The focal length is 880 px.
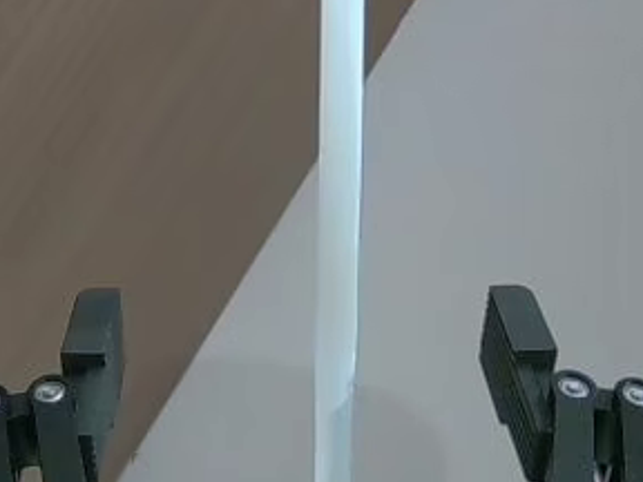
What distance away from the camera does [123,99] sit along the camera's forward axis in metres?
0.518

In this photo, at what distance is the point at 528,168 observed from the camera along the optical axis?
0.778m

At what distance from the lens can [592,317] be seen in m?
0.742

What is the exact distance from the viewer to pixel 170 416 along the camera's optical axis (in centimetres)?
84.0

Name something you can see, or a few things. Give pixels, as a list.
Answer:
- straw (338,157)

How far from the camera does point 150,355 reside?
2.467 feet

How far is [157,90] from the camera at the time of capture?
54.5 cm

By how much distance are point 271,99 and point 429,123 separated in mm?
185

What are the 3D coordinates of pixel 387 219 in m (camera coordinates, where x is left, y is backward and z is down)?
(-0.059, -0.812, -0.021)

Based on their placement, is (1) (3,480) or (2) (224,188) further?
(2) (224,188)

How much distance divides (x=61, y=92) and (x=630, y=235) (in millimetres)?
488

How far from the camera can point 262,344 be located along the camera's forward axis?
827mm

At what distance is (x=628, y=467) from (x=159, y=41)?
428 mm

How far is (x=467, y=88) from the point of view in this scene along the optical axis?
2.639 ft

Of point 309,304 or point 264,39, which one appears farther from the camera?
point 309,304

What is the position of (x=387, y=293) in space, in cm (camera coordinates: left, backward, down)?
(-5.8, -80.2, 4.5)

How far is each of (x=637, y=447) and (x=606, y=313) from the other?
2.014ft

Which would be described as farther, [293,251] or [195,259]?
[293,251]
